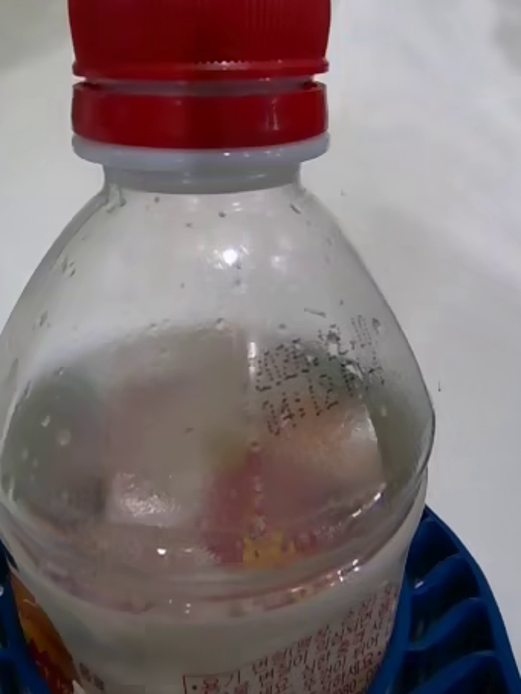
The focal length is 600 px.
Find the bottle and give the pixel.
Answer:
(203, 416)

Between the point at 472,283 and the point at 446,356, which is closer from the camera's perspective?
the point at 446,356

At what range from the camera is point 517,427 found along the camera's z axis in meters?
0.360

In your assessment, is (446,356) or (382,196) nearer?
(446,356)

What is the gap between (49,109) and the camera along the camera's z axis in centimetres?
33.4

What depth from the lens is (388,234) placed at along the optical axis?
1.251ft

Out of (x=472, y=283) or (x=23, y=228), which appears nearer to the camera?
(x=23, y=228)

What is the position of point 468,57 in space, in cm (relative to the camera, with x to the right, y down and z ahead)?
(16.6, -23.1, 47.2)

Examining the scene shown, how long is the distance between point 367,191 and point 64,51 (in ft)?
0.694

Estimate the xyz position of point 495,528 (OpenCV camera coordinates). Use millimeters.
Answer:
(123, 94, 332)

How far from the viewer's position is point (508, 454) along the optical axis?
1.151ft

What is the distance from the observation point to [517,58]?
491 mm

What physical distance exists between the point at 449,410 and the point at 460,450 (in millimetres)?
22

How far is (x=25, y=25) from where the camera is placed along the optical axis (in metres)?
0.349

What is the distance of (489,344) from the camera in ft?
1.228

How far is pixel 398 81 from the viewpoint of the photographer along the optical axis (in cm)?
43.6

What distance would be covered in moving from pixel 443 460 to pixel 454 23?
36.4 centimetres

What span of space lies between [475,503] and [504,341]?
104 millimetres
